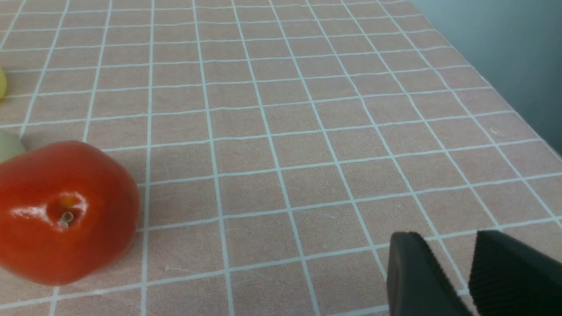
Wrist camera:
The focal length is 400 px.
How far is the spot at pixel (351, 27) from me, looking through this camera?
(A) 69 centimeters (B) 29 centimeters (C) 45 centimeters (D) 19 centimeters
C
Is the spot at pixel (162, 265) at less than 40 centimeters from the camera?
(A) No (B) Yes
B
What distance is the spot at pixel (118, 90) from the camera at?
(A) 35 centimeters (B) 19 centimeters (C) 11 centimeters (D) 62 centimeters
A
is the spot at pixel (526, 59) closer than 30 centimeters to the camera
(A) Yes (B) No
B
